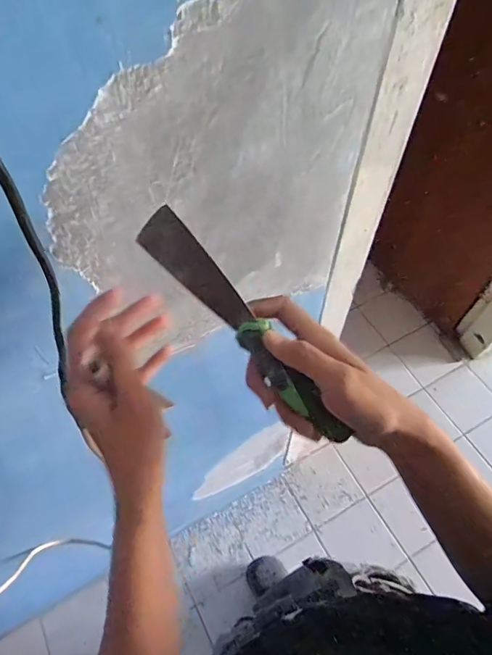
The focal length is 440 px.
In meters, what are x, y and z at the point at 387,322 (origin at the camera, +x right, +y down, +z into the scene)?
(0.543, -0.018, 1.685)

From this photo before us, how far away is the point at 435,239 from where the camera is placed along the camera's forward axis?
1473 millimetres

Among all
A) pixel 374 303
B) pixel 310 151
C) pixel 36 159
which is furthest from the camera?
pixel 374 303

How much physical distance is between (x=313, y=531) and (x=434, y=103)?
4.224 feet

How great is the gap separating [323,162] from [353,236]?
13.9 centimetres

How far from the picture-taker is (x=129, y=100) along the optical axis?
237mm

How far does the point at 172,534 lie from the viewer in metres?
1.292

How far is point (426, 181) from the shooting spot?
4.630ft

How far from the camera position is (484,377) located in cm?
156.1

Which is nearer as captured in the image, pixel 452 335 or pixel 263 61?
pixel 263 61

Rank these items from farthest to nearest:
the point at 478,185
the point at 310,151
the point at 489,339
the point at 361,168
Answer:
the point at 489,339
the point at 478,185
the point at 361,168
the point at 310,151

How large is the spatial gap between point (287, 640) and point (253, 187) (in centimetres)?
48.9

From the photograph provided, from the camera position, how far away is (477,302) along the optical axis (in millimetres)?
1465

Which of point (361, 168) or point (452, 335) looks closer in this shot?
point (361, 168)

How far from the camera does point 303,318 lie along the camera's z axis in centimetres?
30.1

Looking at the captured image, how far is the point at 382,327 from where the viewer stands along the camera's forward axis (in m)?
1.686

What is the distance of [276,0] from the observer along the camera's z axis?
234 millimetres

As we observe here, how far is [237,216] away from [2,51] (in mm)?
193

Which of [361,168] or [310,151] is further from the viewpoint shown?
[361,168]

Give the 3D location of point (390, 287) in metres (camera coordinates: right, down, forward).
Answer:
(0.554, -0.155, 1.693)

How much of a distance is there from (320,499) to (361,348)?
59.1 centimetres

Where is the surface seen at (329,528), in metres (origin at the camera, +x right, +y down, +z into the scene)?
(0.256, 0.616, 1.345)

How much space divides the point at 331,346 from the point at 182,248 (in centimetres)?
11.8
